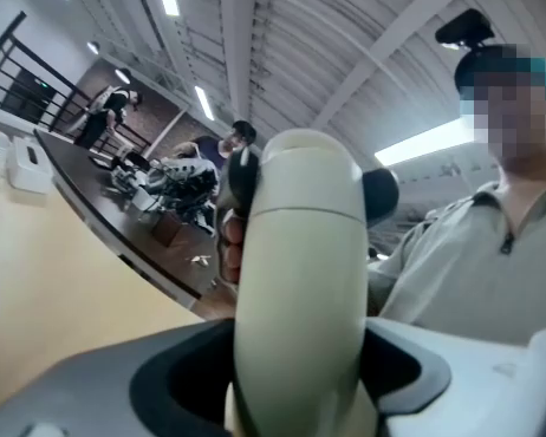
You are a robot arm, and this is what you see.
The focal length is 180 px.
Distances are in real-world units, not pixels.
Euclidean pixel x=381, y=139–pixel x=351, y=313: 2684 mm
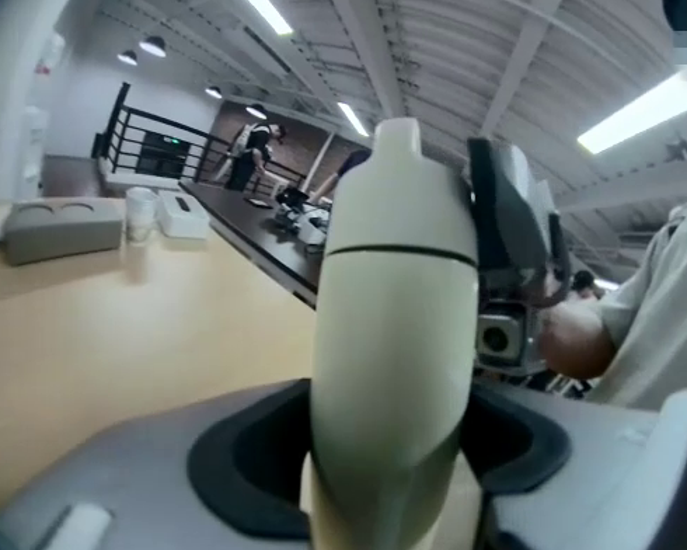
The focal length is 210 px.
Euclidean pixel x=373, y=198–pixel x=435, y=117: 3932 mm
